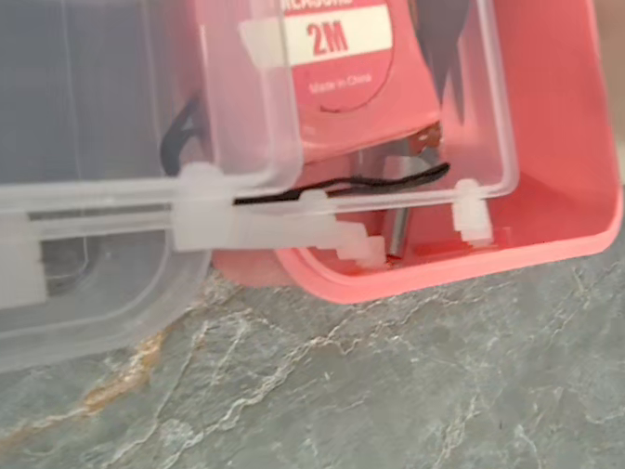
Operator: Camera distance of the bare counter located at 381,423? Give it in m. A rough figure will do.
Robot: 0.25 meters
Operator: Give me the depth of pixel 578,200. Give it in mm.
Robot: 223 millimeters
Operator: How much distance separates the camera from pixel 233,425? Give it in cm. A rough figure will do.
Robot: 22 centimeters
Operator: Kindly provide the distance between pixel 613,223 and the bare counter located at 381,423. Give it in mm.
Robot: 116 millimeters
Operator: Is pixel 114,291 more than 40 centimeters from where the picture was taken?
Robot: No
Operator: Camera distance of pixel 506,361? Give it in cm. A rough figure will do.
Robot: 29 centimeters
